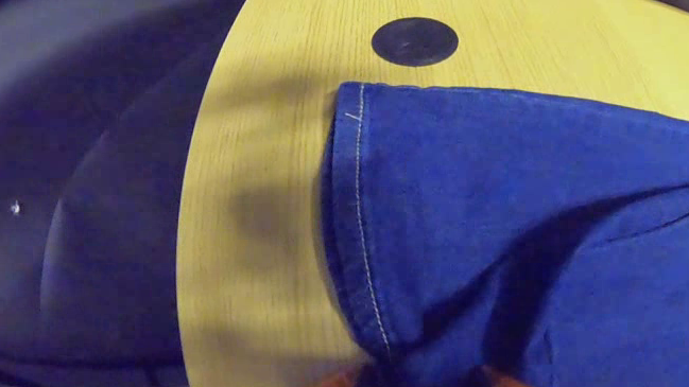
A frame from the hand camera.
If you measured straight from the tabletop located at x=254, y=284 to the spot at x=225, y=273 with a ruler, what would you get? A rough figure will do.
That's roughly 0.02 m.
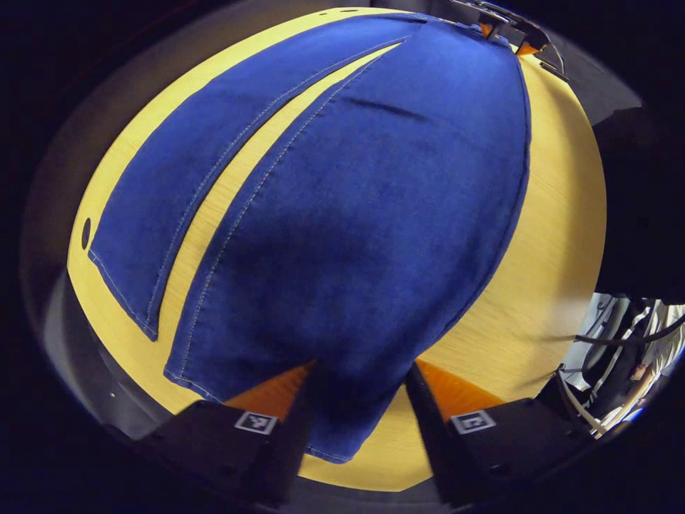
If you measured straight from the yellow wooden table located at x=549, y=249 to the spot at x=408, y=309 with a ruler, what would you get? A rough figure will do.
That's roughly 0.13 m.
